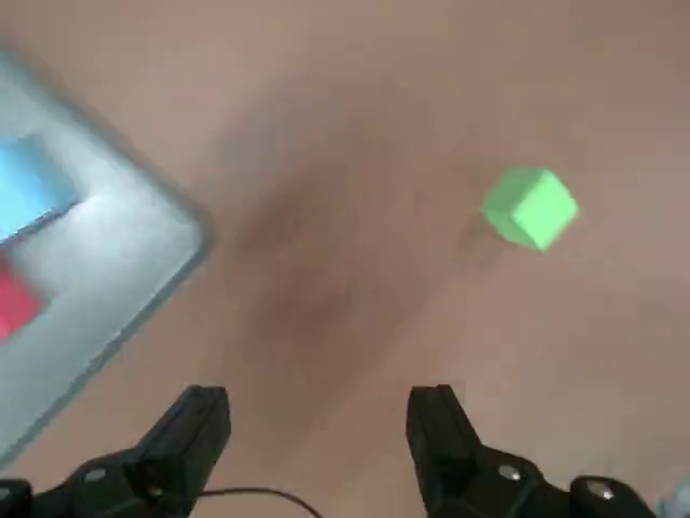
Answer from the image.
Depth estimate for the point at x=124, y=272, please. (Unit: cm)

The depth is 37.2 cm.

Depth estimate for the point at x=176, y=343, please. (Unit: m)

It's 0.400 m away.

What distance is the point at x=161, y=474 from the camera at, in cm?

About 9.7 cm from the camera.

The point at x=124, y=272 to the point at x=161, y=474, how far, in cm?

Looks like 32.0 cm.

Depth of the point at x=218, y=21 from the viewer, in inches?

The camera is 13.7 in from the point at x=218, y=21.

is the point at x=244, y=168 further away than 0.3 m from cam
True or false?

True

